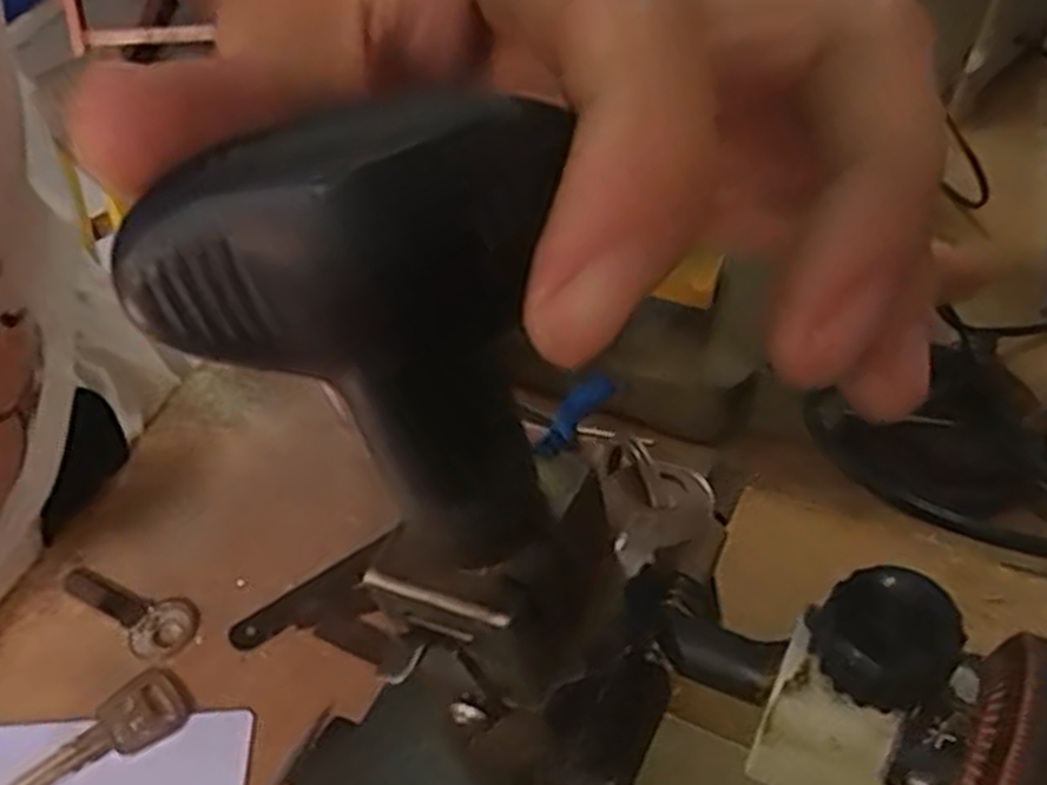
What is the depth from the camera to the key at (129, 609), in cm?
29.7
